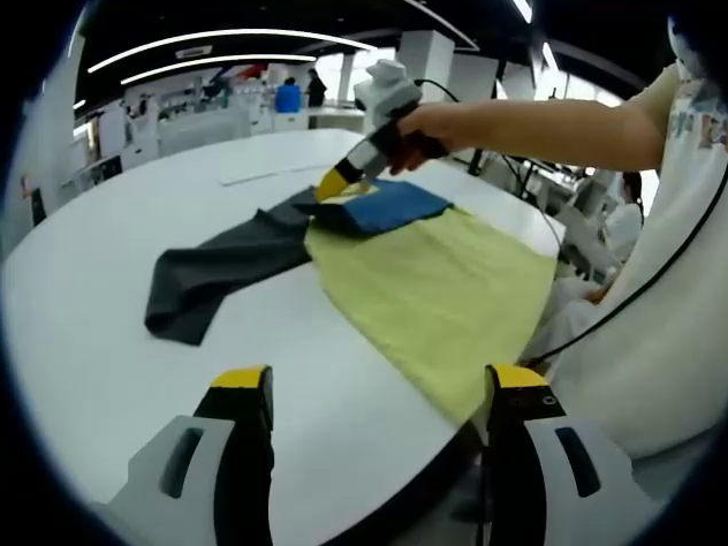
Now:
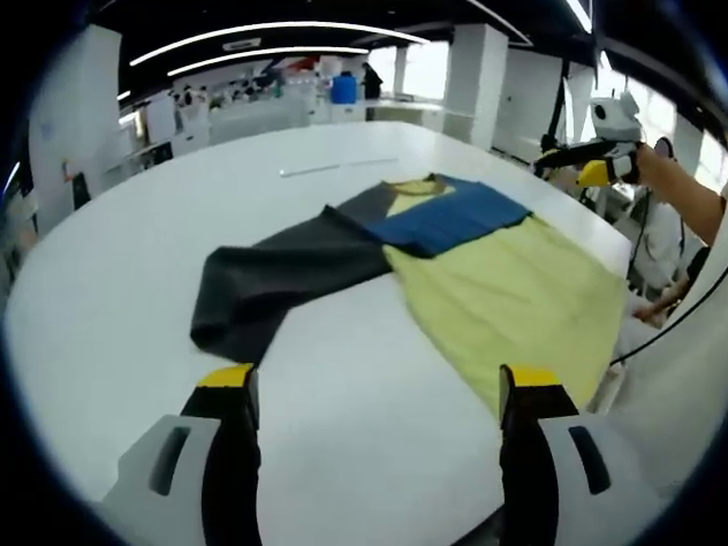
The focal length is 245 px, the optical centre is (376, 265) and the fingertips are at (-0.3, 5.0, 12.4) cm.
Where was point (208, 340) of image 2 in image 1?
[160, 327]
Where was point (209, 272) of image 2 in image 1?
[159, 271]
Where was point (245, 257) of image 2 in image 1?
[190, 256]
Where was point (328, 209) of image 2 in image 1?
[260, 212]
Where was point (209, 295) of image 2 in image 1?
[159, 290]
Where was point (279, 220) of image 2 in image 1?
[218, 223]
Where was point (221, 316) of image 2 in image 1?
[170, 306]
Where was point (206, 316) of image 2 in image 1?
[158, 307]
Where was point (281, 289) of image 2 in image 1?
[219, 280]
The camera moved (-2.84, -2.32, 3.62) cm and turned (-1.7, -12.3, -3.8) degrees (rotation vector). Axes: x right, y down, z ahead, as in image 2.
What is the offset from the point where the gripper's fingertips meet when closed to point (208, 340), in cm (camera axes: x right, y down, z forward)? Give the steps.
Same point in image 1: (160, 327)
Lens distortion: large, but it mostly cancels out here
Without the rotation = (160, 327) rotated by (1.7, 12.3, 3.8) degrees = (238, 300)
Parallax in y = 300 - 340 = -40 px
Pixels from centre = 300 - 265 = 35 px
Depth = (focal length * move down - pixels from centre * move ahead) / parallax = (245 * (-2.32) - 35 * 3.62) / (-40) = (-568.4 - 126.7) / (-40) = -695.1 / (-40) = 17.4 cm
Right of the camera ≈ -15.1 cm
Down from the camera ≈ 6.7 cm
Offset = (right, down, depth) - fingertips = (-15.1, 6.7, 17.4) - (-0.3, 5.0, 12.4) = (-14.8, 1.7, 5.0) cm
Between the fingers? no
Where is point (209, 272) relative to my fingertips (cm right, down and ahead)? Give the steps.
Same point in image 1: (159, 271)
Lens distortion: too large to triangulate
Depth by eye ≈ 22.4 cm
Right of the camera ≈ -18.5 cm
Down from the camera ≈ 0.8 cm
Offset = (right, down, depth) - fingertips = (-18.5, 0.8, 22.4) - (-0.3, 5.0, 12.4) = (-18.2, -4.2, 10.0) cm
Between the fingers? no
